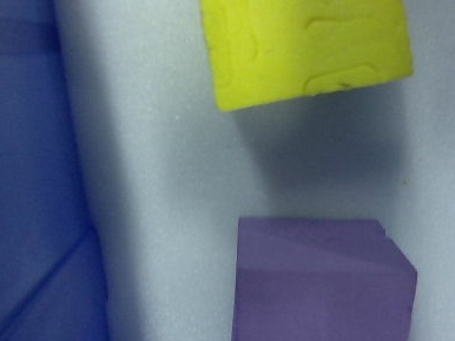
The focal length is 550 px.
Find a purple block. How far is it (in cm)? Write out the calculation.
Position in the image: (324, 294)
Edges: (234, 321), (408, 332)
Apparent size = sqrt((408 - 234)**2 + (332 - 321)**2) = 174 px
Physical size ~ 5.6 cm
Distance = focal length * physical size / apparent size = 550 * 5.6 / 174 = 17.7 cm
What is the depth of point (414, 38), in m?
0.216
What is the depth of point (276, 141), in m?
0.223
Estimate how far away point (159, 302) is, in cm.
23.5
